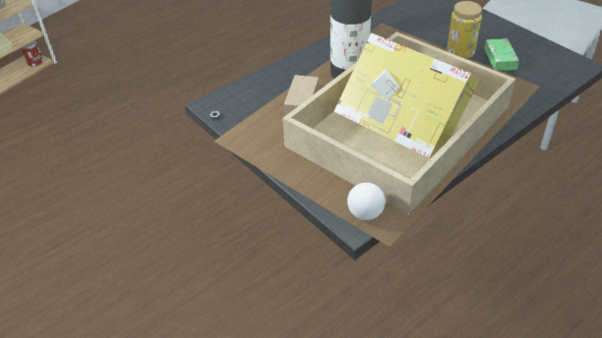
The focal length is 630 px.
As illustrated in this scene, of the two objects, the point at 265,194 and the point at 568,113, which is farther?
the point at 568,113

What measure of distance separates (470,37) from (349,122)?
374 millimetres

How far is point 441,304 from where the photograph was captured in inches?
79.87

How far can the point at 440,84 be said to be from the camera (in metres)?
1.176

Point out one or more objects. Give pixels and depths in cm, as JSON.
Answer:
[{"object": "box", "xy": [415, 100], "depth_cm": 119.7}, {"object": "jar", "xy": [464, 28], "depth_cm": 142.1}, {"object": "ball", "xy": [366, 201], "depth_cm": 108.5}]

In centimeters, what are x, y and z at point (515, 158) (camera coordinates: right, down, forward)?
(87.0, -4.2, 250.4)

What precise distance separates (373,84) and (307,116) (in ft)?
0.496

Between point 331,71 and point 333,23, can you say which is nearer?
point 333,23

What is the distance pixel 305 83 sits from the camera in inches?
54.00

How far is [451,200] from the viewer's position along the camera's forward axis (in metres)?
2.351

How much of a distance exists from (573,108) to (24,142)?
7.778 ft

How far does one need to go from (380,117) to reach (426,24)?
1.618ft

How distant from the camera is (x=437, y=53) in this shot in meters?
1.384

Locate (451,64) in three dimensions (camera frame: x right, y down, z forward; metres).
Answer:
(0.335, -0.232, 1.374)

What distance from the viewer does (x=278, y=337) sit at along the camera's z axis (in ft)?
6.452

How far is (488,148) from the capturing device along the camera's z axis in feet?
4.119

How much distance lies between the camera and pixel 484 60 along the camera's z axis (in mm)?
1479
